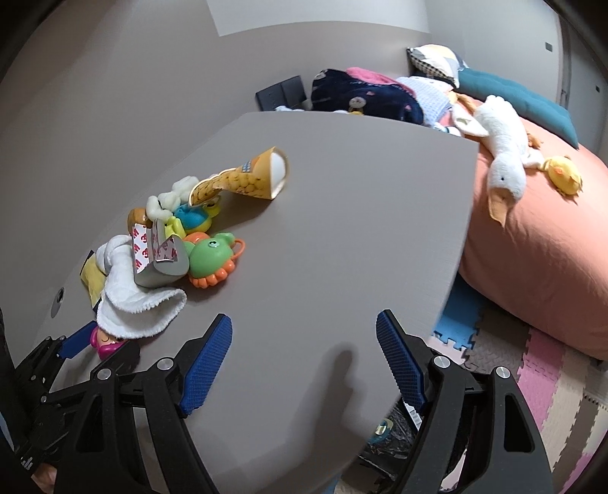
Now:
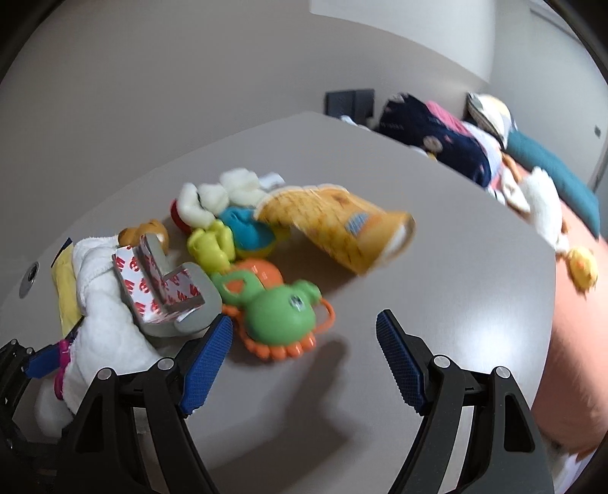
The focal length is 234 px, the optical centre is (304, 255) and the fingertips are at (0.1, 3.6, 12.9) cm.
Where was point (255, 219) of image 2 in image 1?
[190, 204]
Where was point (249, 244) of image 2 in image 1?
[193, 224]
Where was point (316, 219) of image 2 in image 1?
[225, 177]
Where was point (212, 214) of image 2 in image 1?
[170, 212]
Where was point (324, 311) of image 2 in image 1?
[238, 245]
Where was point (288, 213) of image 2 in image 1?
[208, 183]
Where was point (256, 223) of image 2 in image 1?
[194, 208]
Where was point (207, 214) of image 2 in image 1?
[167, 212]
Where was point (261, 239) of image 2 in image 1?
[201, 218]
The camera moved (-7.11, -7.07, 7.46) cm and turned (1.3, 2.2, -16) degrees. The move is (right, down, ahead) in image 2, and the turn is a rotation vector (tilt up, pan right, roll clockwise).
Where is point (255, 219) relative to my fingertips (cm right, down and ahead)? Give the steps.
Same point in image 1: (190, 204)
Lens distortion: too large to triangulate
Depth by eye ≈ 15.4 cm
Right of the camera = (x - centre x) × depth / focal length = (255 - 304) × 15.4 / 234 = -3.2 cm
Down from the camera = (y - centre y) × depth / focal length = (219 - 255) × 15.4 / 234 = -2.4 cm
From the fingertips = (right, down, depth) - fingertips = (-3.2, -2.4, 15.4) - (0.1, 3.6, 12.9) = (-3.3, -6.0, 2.5) cm
Between the fingers? no
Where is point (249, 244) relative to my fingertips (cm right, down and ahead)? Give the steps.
Same point in image 1: (193, 224)
Lens distortion: too large to triangulate
Depth by eye ≈ 15.1 cm
Right of the camera = (x - centre x) × depth / focal length = (249 - 304) × 15.1 / 234 = -3.5 cm
Down from the camera = (y - centre y) × depth / focal length = (244 - 255) × 15.1 / 234 = -0.7 cm
From the fingertips = (right, down, depth) - fingertips = (-3.5, -0.7, 15.1) - (0.1, 3.6, 12.9) = (-3.6, -4.3, 2.2) cm
Between the fingers? no
